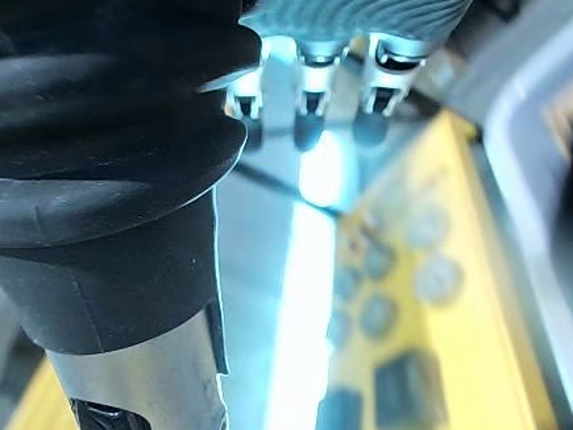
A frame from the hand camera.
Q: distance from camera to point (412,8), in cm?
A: 8.0 cm
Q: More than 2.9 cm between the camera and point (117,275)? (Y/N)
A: Y
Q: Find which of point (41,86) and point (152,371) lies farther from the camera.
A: Point (152,371)
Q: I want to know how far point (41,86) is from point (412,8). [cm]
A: 7.0 cm
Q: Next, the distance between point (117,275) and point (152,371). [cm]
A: 2.1 cm
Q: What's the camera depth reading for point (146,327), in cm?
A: 7.1 cm
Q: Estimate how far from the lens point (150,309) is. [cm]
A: 7.1 cm
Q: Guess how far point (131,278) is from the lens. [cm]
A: 6.5 cm
